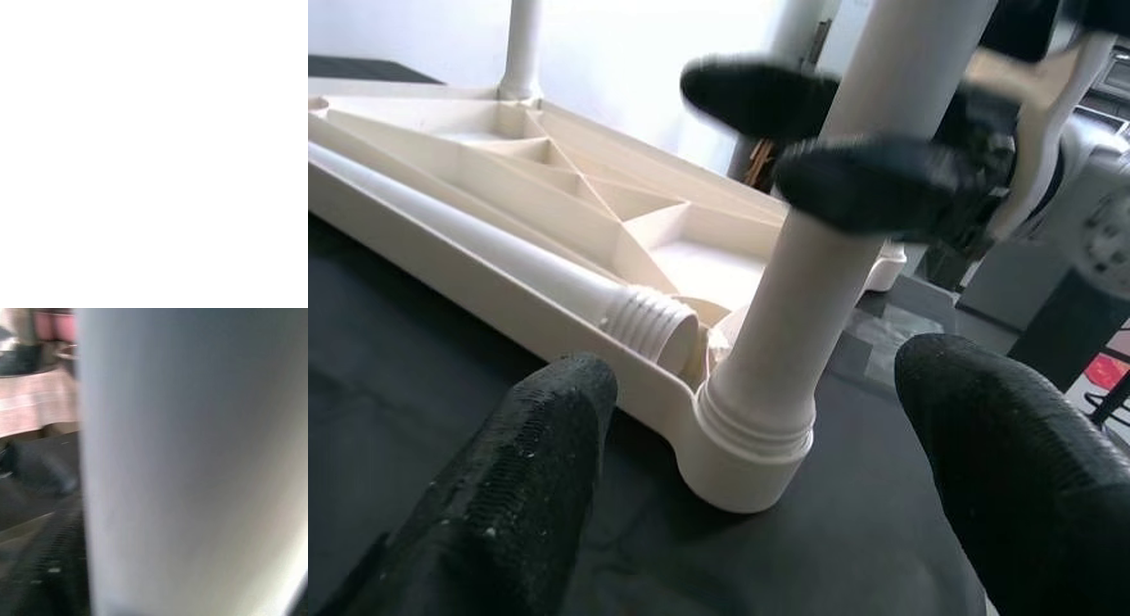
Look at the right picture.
Q: Work out how far the point at (875, 366) is from the camera's viewpoint. Roughly is fine.
A: 37 cm
Q: I'm trying to tell which is farther from the camera, the point at (316, 462) or the loose leg seen at (475, 237).
A: the loose leg seen at (475, 237)
Q: Straight-line distance, the loose leg seen at (475, 237) to the point at (316, 462)? Roughly is fine.
A: 13 cm
Q: Measure how much further back the point at (629, 292) is relative to the point at (951, 219). Roughly is fine.
A: 9 cm
Q: Say how much deeper the point at (398, 59) sits than the point at (531, 520). Roughly is fine.
A: 68 cm
